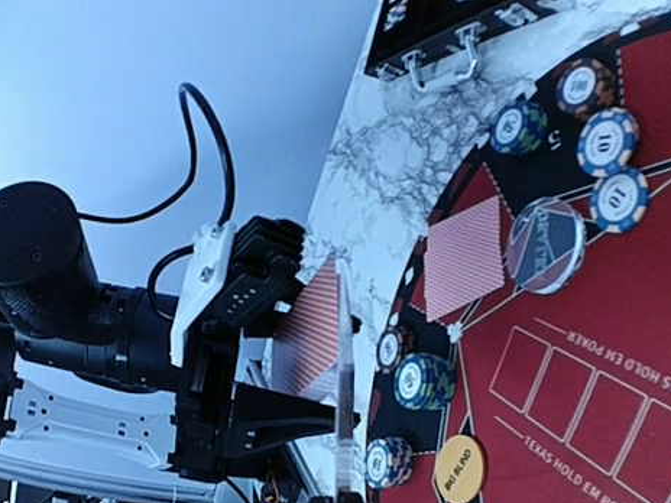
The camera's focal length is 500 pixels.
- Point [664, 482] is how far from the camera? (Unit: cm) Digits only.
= 18.2
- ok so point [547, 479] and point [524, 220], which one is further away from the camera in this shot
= point [524, 220]
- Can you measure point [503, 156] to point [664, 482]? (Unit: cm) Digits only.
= 25.0
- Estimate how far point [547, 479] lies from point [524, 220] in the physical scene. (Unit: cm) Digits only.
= 16.4
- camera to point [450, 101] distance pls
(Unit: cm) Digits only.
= 44.5
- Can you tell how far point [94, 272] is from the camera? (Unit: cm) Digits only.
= 23.3
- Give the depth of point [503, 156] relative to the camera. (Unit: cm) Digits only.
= 35.5
